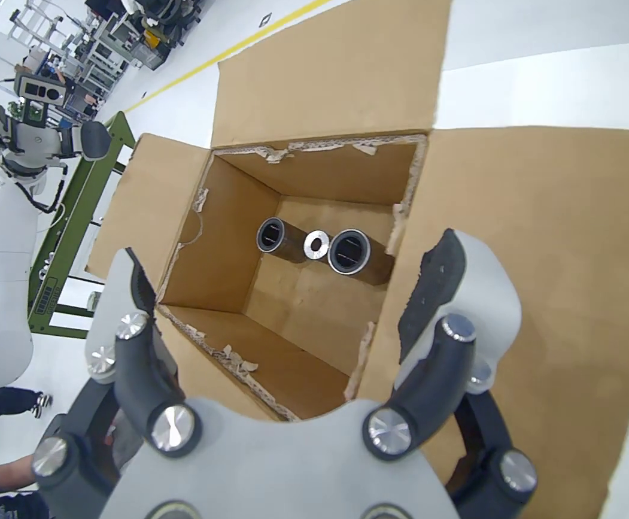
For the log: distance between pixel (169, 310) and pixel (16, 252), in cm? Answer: Looks like 31.7 centimetres.
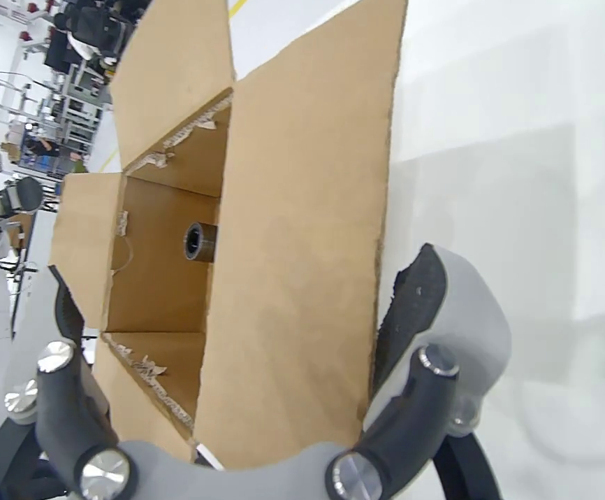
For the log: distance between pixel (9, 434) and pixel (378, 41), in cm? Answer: Looks like 16.8 centimetres.
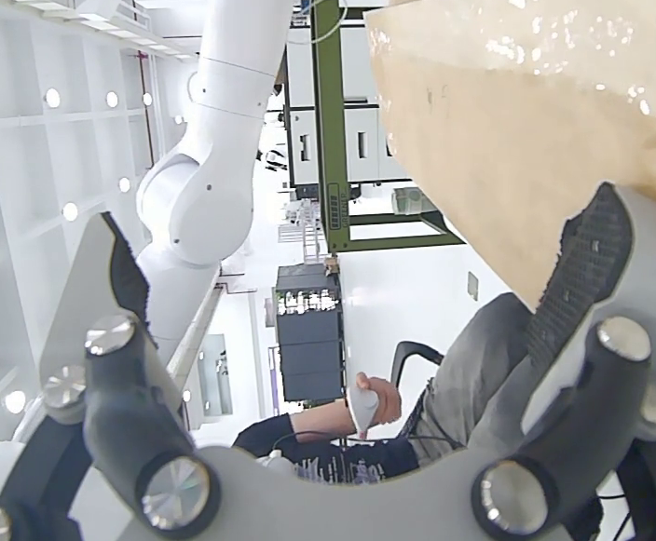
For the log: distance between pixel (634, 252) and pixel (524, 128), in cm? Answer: Looks like 6.8 centimetres.
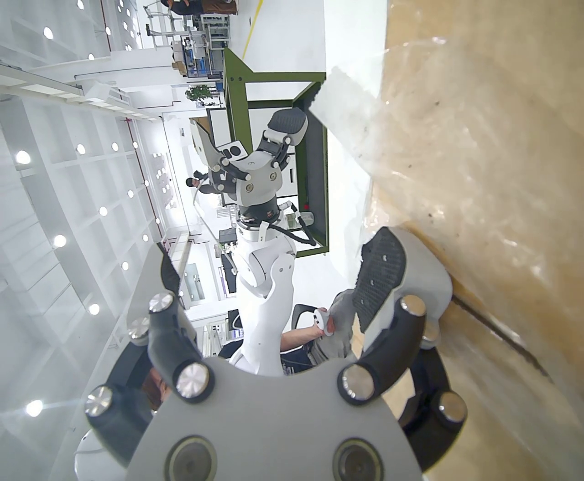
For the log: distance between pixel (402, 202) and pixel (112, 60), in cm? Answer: Looks like 653.1 centimetres.
